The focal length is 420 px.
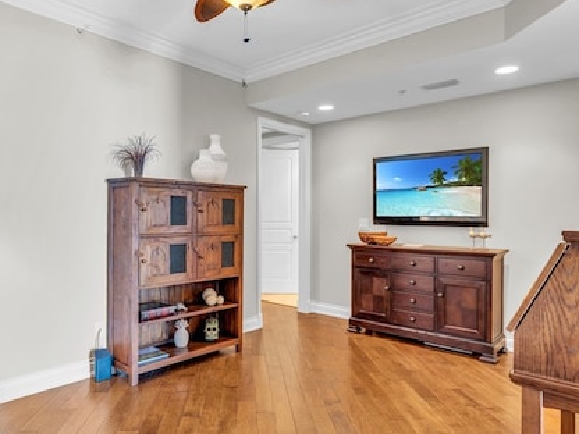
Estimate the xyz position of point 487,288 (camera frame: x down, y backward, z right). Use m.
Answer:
(0.60, -3.62, 1.66)

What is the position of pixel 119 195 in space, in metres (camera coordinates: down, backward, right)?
(-0.17, -3.13, -1.31)

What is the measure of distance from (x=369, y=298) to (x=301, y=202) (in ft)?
5.27

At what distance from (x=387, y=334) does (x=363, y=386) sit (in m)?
1.28

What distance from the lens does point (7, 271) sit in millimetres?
2675

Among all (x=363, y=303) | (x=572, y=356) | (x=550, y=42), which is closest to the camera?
(x=572, y=356)

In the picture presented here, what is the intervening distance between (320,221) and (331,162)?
75 centimetres

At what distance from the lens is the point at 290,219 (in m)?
6.45

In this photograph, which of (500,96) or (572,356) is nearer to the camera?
(572,356)

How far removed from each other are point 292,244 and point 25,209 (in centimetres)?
416

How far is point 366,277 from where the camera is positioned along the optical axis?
432cm

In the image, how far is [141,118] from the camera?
342cm

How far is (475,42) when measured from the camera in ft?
9.67

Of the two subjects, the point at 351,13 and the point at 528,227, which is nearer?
the point at 351,13

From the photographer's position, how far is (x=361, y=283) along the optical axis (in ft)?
14.3

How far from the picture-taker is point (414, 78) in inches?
140

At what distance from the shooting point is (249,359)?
355cm

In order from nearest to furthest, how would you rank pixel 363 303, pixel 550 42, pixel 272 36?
pixel 550 42 → pixel 272 36 → pixel 363 303

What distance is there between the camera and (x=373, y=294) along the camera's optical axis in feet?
14.0

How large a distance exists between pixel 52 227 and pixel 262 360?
1951mm

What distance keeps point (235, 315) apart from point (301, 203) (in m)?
1.99

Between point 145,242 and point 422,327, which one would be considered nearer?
point 145,242

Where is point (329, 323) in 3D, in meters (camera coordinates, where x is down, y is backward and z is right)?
(1.20, -4.78, 0.44)
